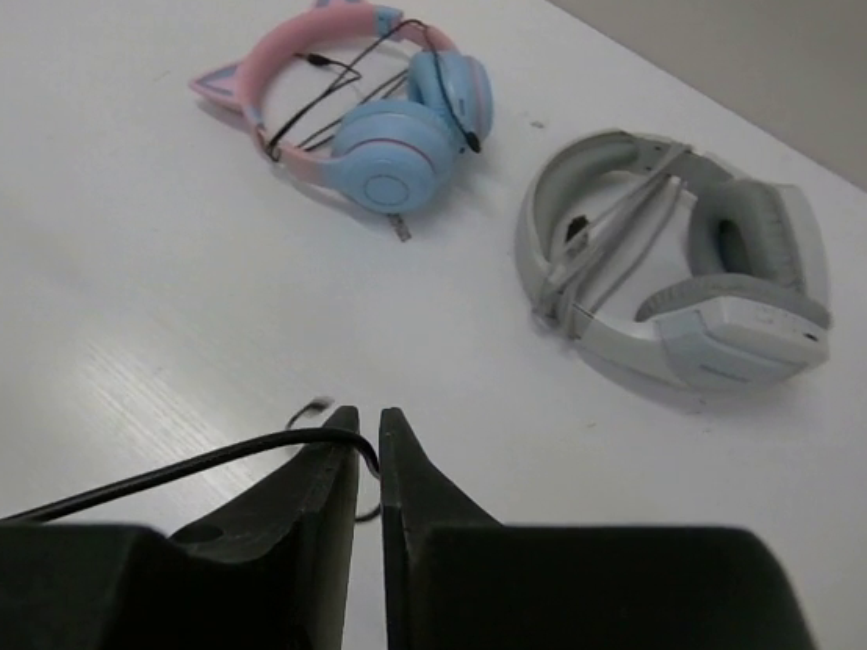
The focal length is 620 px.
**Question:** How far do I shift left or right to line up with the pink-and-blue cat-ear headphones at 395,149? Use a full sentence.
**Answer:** With respect to the gripper tips, the lateral displacement of the pink-and-blue cat-ear headphones is 0.6 cm right.

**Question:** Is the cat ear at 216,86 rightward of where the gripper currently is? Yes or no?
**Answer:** No

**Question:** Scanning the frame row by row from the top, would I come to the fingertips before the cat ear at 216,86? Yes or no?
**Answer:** No.

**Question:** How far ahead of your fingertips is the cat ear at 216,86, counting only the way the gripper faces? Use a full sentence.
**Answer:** Measured along the approach axis, the fingertips are short of the cat ear at 216,86 by 37.8 cm.

